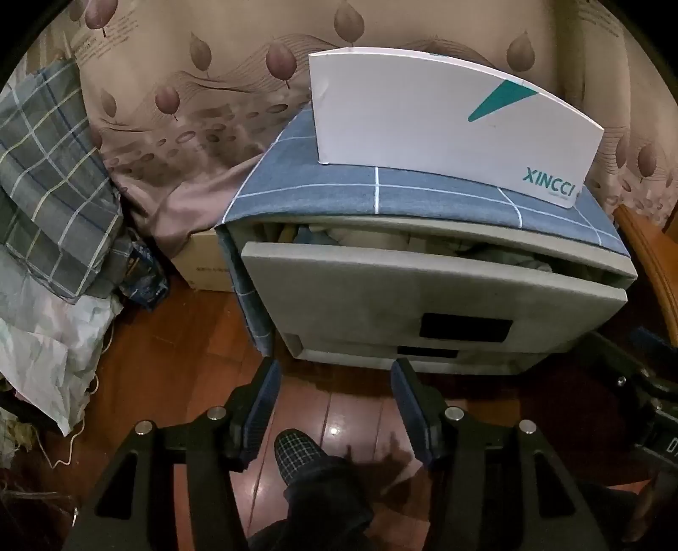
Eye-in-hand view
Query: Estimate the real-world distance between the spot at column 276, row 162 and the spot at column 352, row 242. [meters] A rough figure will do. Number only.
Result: 0.13
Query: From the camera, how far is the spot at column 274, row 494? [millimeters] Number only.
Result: 425
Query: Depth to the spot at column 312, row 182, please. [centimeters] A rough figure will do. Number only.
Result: 22
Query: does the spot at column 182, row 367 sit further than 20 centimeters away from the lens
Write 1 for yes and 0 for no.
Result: 1
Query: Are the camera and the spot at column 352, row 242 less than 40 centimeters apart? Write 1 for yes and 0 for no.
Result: 1
